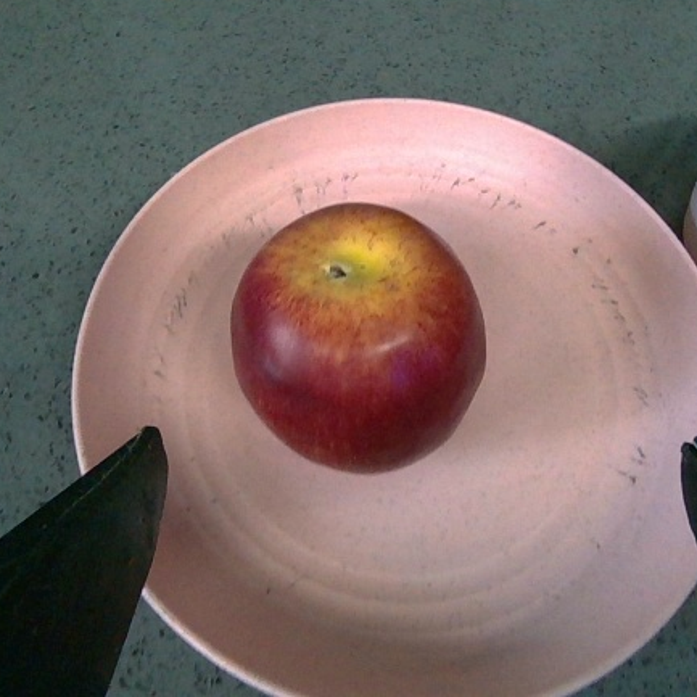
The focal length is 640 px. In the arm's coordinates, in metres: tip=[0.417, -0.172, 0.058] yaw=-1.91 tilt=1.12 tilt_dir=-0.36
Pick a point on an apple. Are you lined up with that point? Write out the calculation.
Apple: at (356, 334)
Going straight down, the gripper lands at: (358, 602)
Gap right in the picture ≈ -0.007 m
Gap up in the picture ≈ 0.050 m
Picture right, in the arm's axes = (cos(yaw), sin(yaw)) = (cos(-1.91), sin(-1.91)) = (-0.333, -0.943)
Picture up, in the arm's axes = (-sin(yaw), cos(yaw)) = (0.943, -0.333)
Move = gap right * picture right + gap up * picture up = -0.007 * (-0.333, -0.943) + 0.050 * (0.943, -0.333) = (0.049, -0.010) m
Goal = tip + move = (0.417, -0.172) + (0.049, -0.010) = (0.466, -0.182) m
Length of the move = sqrt(0.049^2 + (-0.010)^2) = 0.050 m
Lined up (within 0.02 m)? 0.050 >= 0.02, so no
